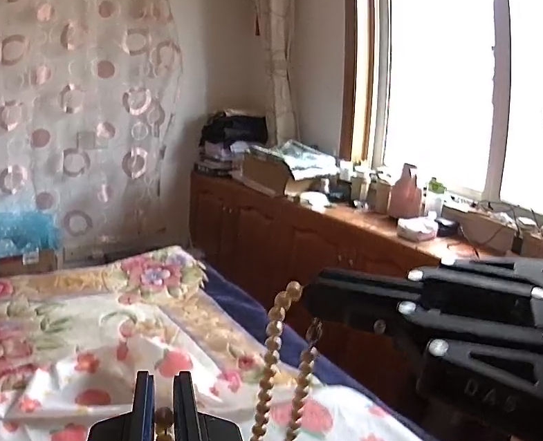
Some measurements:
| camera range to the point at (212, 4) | 2.22 m |
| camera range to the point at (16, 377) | 0.81 m |
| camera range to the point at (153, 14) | 2.00 m |
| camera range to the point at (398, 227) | 1.63 m |
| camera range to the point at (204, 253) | 2.36 m |
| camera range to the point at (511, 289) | 0.17 m |
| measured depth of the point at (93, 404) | 0.78 m |
